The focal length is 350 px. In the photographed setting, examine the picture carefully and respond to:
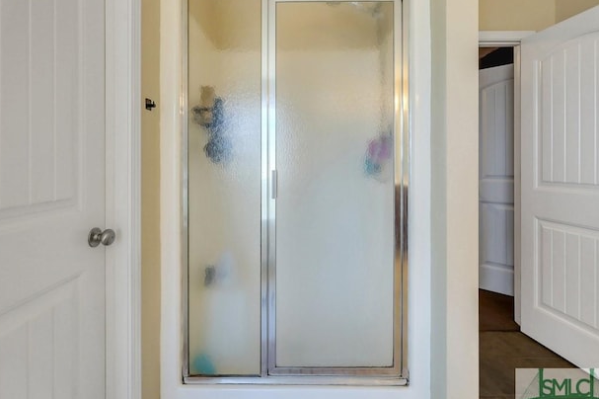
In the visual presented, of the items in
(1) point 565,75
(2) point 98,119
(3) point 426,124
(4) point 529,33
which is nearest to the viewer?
(2) point 98,119

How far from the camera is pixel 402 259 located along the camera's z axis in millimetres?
1565

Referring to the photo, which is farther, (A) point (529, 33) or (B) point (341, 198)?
(A) point (529, 33)

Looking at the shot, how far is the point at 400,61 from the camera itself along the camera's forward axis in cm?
156

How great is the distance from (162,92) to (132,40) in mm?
321

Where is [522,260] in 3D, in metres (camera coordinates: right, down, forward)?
(1.47, 0.40, 2.29)

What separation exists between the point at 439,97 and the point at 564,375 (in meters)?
1.63

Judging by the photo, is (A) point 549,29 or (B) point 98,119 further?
(A) point 549,29

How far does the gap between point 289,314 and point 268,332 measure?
0.41ft

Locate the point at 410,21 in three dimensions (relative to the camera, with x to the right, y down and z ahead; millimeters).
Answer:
(490, -789, 1540)

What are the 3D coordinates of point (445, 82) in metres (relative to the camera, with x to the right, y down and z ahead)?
(0.57, -0.46, 1.36)

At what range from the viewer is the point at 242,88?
1581 mm

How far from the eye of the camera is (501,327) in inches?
96.4

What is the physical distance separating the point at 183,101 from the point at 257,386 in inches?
52.4

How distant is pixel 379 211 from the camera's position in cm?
158

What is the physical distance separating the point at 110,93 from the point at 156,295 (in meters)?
0.84

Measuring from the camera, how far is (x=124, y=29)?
3.96 ft

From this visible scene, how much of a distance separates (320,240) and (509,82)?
7.56 feet

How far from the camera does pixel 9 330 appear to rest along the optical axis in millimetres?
826

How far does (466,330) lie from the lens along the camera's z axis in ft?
4.47

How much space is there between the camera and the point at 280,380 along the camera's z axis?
1.58 m

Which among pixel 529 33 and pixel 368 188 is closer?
pixel 368 188

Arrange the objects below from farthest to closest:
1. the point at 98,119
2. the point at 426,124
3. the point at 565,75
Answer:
the point at 565,75 > the point at 426,124 > the point at 98,119
